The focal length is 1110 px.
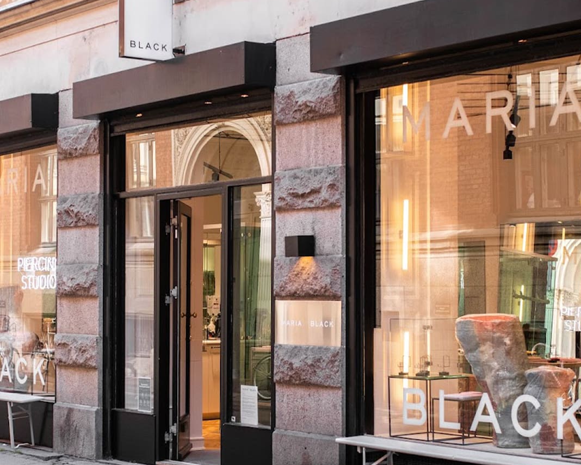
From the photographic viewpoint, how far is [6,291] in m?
14.3

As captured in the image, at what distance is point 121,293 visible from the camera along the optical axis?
12.3 m

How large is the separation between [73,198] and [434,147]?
192 inches

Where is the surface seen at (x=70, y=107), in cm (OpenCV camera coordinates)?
(-253, -144, 1273)

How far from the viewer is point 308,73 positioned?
32.8ft

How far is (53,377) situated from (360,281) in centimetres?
512

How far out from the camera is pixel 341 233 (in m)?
9.65

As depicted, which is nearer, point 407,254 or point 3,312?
point 407,254

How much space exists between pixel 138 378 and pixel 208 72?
3.58 metres

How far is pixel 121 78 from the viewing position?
11566 millimetres

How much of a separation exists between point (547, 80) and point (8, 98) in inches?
294

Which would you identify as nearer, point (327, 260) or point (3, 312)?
point (327, 260)

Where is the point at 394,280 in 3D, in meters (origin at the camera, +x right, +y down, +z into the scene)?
(0.91, 0.42, 9.70)

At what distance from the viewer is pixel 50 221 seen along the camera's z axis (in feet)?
44.1

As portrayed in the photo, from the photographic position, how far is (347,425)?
31.3 ft

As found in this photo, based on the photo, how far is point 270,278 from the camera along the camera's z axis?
10763 millimetres

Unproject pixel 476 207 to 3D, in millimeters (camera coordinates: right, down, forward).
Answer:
(1547, -208, 9242)

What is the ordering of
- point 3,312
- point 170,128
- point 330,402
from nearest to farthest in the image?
1. point 330,402
2. point 170,128
3. point 3,312

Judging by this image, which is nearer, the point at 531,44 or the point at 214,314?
the point at 531,44

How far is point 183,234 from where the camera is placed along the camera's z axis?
12.0 m

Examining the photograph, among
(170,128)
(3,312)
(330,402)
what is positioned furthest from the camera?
(3,312)

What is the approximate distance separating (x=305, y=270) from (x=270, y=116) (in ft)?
5.42

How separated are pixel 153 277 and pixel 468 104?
14.4 feet
